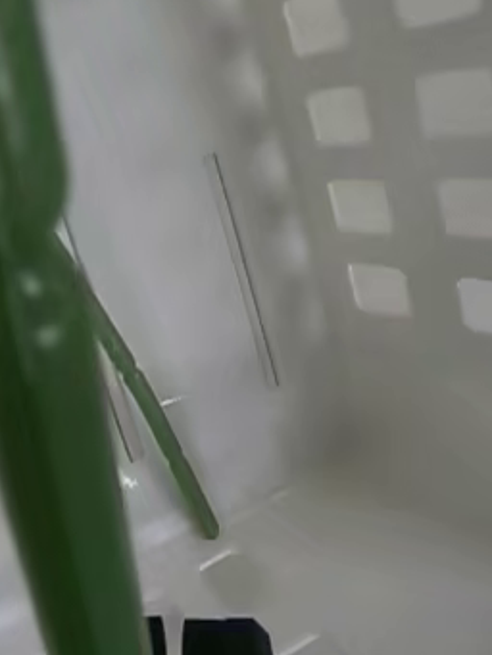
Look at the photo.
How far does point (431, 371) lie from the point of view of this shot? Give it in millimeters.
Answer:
217 mm
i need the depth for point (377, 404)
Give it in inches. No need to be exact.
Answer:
9 in
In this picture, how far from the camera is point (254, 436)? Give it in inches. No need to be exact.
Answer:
9 in
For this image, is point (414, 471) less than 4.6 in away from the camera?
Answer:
No
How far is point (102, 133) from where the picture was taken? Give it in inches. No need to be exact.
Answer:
8 in
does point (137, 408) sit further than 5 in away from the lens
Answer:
Yes
